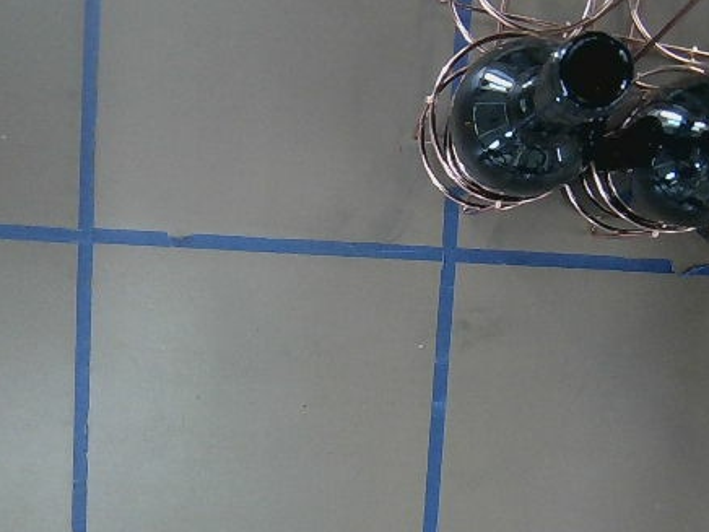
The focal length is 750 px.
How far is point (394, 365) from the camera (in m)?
0.52
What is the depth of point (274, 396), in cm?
51.6
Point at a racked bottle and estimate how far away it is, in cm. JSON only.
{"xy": [514, 150], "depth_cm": 33.3}
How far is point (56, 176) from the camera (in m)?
0.50
